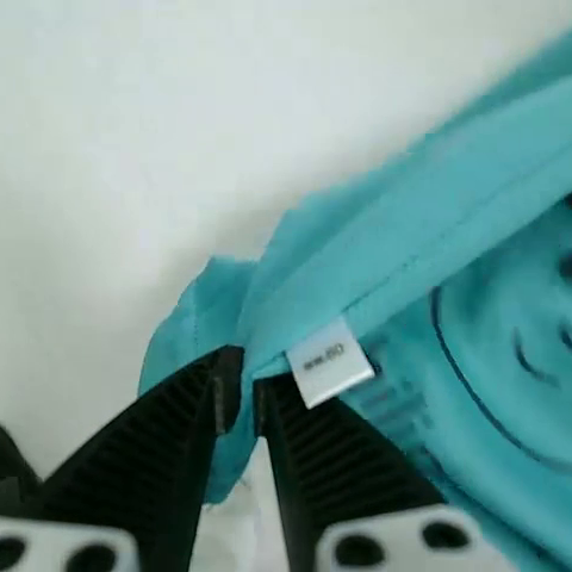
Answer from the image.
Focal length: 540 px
**The white tag width?**
0.6in.

**Looking at this photo, what's the depth of the white tag?**
4.4in.

